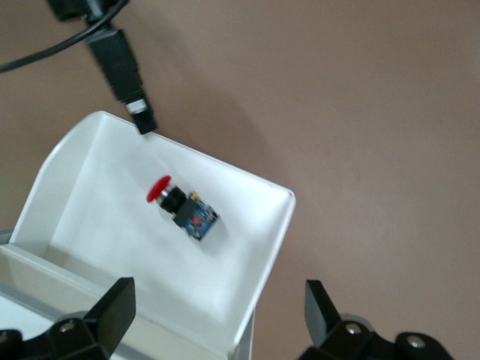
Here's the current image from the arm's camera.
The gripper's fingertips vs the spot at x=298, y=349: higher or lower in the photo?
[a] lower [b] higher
b
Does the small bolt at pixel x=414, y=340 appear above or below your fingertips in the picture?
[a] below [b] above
a
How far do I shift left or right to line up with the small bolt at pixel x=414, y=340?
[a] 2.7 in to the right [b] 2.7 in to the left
a
